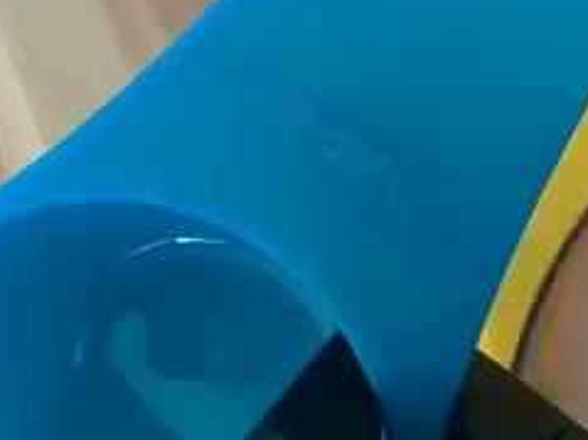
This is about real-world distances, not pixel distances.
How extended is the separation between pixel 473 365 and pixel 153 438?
54mm

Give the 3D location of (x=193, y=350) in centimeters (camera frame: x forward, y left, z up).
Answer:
(11.8, 1.5, -1.9)

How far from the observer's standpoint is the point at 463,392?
0.081 metres

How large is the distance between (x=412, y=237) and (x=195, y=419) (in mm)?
48

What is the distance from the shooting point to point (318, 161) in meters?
0.095

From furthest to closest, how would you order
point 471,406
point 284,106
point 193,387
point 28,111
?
point 28,111, point 193,387, point 284,106, point 471,406

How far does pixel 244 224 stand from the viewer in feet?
0.301

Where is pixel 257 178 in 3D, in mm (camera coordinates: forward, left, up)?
(94, 4, 5)

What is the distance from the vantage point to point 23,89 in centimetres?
27.4

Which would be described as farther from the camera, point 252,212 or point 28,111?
point 28,111

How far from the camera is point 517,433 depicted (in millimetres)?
71

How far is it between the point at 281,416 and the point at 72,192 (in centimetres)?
3.8

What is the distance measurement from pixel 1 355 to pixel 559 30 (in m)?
0.086

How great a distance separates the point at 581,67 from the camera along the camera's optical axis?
103 millimetres

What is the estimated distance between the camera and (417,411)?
0.084 metres

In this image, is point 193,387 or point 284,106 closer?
point 284,106

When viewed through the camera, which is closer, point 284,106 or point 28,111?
point 284,106

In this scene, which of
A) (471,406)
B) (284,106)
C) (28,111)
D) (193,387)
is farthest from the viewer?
(28,111)

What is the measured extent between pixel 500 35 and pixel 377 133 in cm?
2.3

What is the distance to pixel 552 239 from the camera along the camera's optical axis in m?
0.156

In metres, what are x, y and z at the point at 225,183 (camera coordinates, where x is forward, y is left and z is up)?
(0.094, 0.008, 0.004)

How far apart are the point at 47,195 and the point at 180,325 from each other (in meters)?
0.032

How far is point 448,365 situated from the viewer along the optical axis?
0.283ft
